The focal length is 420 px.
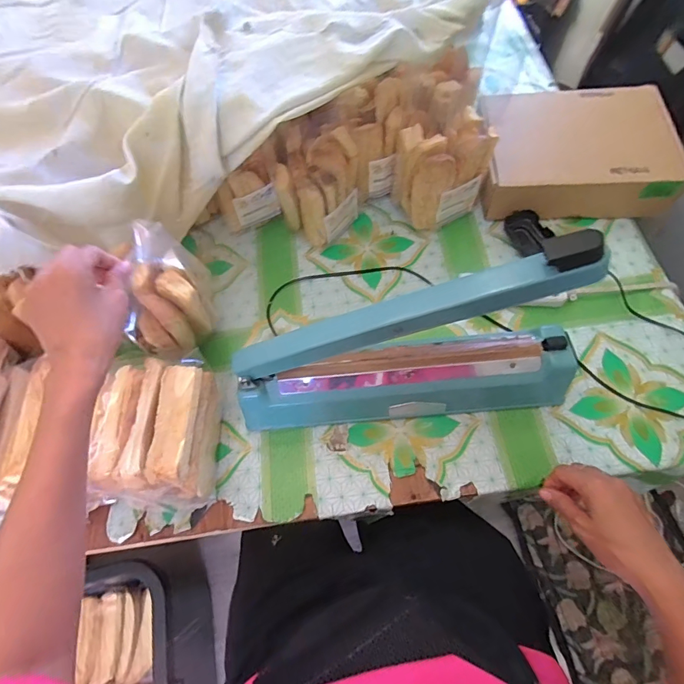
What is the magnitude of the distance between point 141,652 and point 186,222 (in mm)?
766

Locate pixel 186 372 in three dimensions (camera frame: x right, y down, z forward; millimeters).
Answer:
(-175, 35, 473)

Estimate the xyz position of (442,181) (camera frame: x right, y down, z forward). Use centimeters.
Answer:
(13.6, -21.8, 56.7)

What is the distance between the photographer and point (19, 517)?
296 mm

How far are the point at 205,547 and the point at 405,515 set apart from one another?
72.0 cm

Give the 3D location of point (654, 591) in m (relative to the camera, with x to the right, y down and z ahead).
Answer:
(0.249, 0.199, 0.334)

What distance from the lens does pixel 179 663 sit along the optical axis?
0.67 meters

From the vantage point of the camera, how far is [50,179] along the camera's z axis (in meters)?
0.45

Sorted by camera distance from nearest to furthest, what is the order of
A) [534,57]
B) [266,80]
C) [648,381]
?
[266,80]
[648,381]
[534,57]

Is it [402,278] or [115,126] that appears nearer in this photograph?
[115,126]

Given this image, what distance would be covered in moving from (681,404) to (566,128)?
422 mm

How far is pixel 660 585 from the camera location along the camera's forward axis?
1.094ft

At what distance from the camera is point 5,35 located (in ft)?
1.76

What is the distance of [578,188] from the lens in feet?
1.92

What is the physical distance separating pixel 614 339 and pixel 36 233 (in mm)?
701

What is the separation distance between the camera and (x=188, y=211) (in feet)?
1.69

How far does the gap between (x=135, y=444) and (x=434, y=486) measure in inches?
13.00

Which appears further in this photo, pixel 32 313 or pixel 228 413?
pixel 228 413

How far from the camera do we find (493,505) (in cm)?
102.4

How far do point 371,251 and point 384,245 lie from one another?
22mm

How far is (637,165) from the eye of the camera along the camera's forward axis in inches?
23.14

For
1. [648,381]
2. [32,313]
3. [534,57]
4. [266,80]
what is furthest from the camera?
[534,57]

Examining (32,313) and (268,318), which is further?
(268,318)
